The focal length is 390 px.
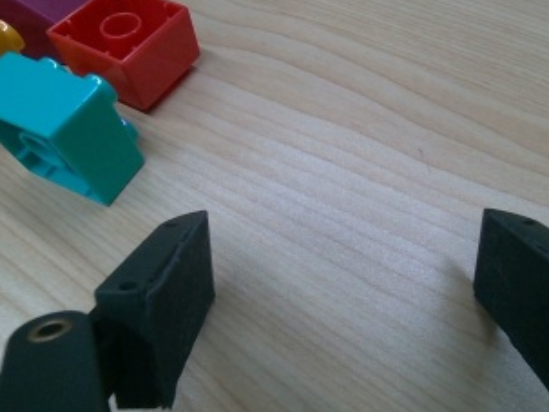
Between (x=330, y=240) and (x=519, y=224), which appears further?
(x=330, y=240)

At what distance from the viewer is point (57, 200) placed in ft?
0.404

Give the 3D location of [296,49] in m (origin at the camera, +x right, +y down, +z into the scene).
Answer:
(0.009, -0.060, 0.151)

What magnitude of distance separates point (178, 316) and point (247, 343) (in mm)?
32

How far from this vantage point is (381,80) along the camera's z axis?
140 mm

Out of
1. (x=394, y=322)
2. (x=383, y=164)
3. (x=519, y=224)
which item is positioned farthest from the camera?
(x=383, y=164)

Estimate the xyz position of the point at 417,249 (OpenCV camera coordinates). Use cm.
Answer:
(4.0, 1.2, 10.6)

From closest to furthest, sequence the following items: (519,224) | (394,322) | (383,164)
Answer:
(519,224) → (394,322) → (383,164)

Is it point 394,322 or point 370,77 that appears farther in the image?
point 370,77

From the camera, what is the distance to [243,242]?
0.112 m

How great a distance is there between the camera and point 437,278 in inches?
4.01

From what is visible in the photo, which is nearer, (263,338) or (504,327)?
(504,327)

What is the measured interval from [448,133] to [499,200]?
0.092 feet

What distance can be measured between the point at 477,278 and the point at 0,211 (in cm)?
13.4

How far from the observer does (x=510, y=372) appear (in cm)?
8.8

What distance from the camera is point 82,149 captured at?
0.104 meters

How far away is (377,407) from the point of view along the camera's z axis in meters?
0.088

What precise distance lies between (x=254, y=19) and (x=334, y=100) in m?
0.055

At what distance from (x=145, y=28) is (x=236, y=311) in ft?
0.334

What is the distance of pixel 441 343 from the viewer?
93mm

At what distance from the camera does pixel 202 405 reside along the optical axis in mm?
91

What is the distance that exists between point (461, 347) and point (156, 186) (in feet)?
0.315

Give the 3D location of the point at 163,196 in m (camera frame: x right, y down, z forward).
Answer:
(-0.033, -0.003, 0.121)
